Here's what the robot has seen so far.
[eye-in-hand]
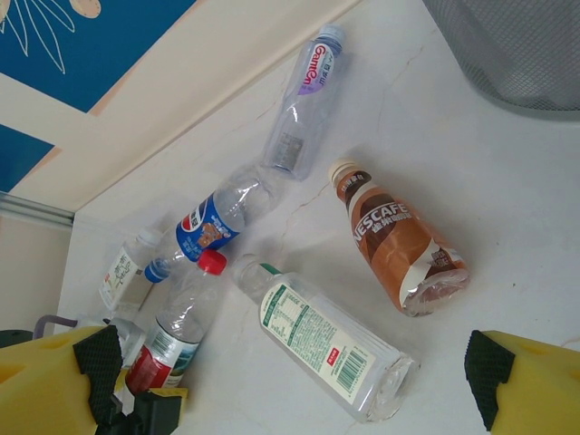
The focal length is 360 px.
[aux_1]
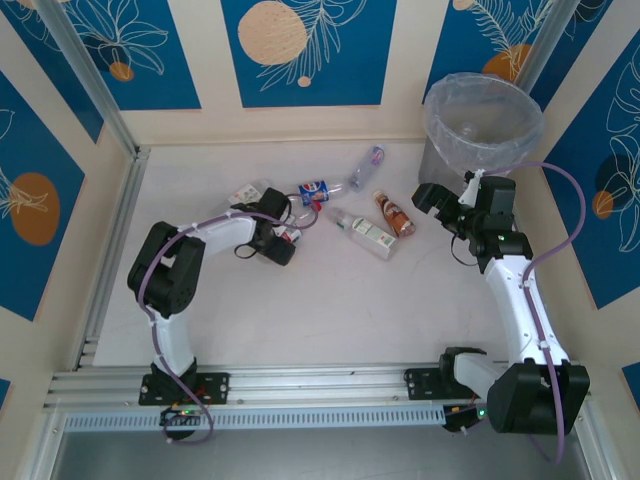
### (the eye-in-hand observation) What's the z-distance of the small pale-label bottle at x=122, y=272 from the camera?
525 millimeters

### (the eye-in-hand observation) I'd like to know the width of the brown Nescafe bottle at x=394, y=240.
53 millimeters

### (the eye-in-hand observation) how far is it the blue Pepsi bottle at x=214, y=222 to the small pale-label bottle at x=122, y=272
204 millimeters

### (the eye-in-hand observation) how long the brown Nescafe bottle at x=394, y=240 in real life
161 millimeters

